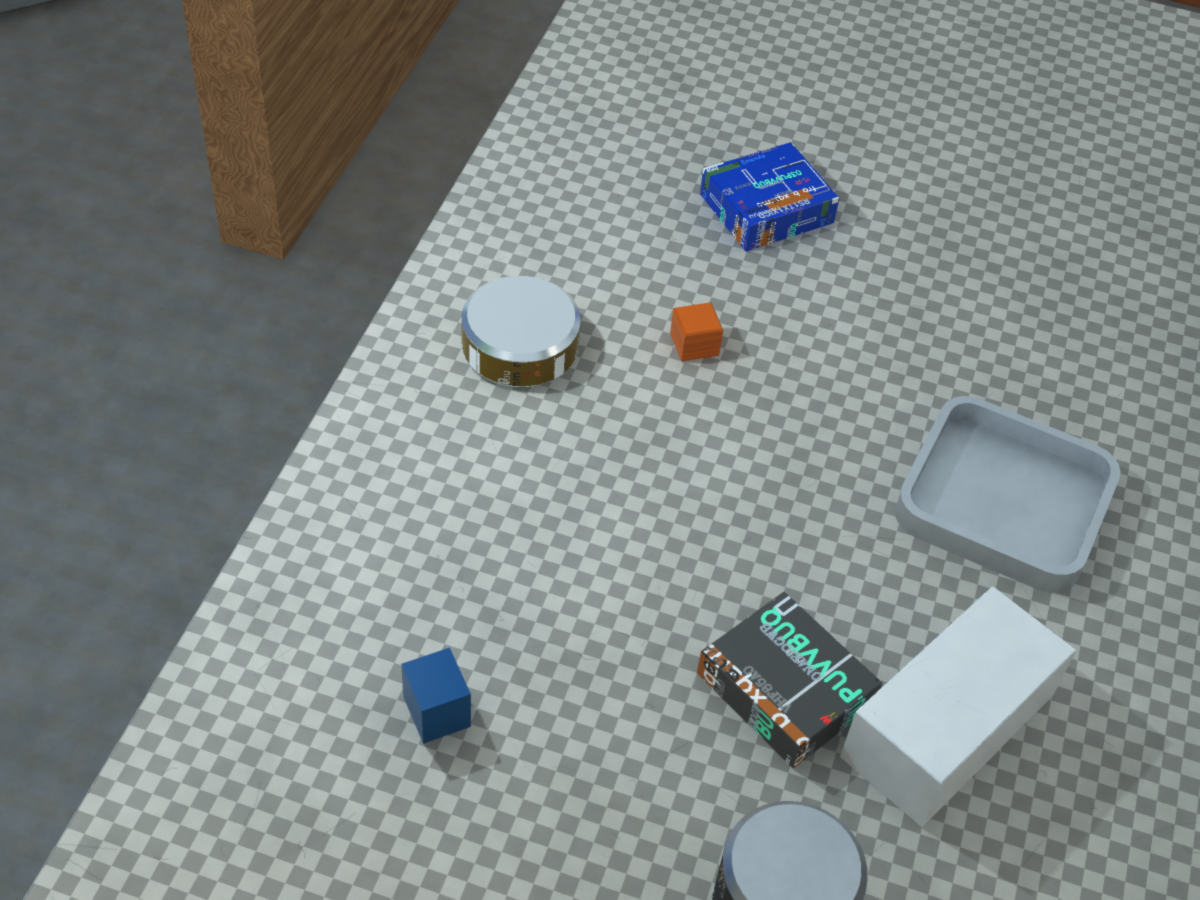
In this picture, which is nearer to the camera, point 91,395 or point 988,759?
point 988,759

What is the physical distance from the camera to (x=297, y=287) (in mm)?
2240

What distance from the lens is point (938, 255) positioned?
1.287 m

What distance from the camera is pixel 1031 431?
115.4cm

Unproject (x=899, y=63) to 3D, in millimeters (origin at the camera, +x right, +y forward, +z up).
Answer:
(263, 1442, 339)

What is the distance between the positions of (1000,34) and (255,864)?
988 millimetres

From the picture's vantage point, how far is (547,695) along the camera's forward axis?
1014 mm

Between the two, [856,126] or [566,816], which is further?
[856,126]

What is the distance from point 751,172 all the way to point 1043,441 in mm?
319

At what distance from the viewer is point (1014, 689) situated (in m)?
0.972

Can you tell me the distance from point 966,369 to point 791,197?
19.5 cm

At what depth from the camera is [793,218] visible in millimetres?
1274

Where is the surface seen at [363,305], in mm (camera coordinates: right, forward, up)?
(-320, 2226, 196)

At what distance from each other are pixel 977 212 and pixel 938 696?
1.644 ft

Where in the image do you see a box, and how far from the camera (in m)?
(956, 705), 0.962 m

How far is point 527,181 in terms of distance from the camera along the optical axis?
1.315 metres

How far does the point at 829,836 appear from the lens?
33.20 inches

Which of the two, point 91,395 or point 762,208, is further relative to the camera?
point 91,395
